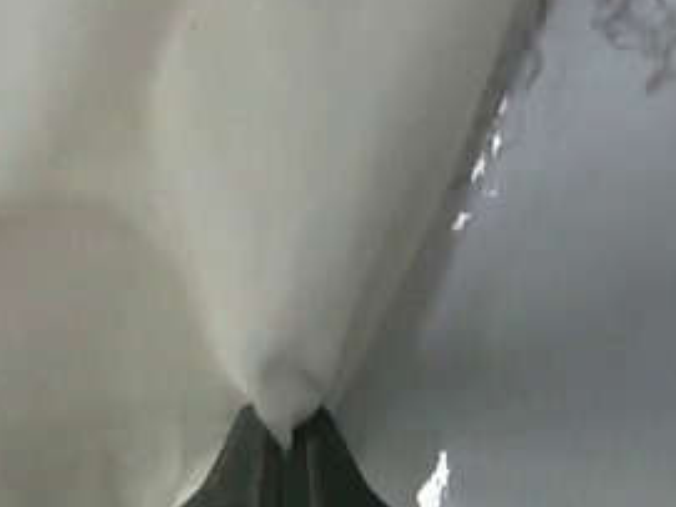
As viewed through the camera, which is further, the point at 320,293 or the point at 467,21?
the point at 320,293

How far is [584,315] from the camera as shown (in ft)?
0.40

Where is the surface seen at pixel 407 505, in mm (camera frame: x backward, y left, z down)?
(-150, -11, 39)

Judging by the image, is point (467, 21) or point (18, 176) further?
point (18, 176)

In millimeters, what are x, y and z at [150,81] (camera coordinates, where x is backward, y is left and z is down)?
(-141, 27, -25)

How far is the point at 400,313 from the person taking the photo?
136mm

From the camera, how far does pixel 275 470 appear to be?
115 mm

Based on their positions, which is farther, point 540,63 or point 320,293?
point 320,293

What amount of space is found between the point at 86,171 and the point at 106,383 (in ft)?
0.12

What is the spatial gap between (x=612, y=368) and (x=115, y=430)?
0.282ft

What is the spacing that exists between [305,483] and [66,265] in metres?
0.07

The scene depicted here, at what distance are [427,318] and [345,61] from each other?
36 mm

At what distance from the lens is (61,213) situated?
156mm

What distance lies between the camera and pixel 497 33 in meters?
0.11

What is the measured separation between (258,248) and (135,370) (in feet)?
0.12

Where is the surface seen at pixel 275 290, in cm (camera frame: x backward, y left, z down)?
(-14.1, 0.9, 0.6)

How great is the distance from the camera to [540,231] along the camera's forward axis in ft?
0.40

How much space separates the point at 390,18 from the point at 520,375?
4.9 cm

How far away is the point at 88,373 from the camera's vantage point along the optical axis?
0.535ft

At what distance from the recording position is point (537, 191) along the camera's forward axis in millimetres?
119

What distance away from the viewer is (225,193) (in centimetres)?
14.1
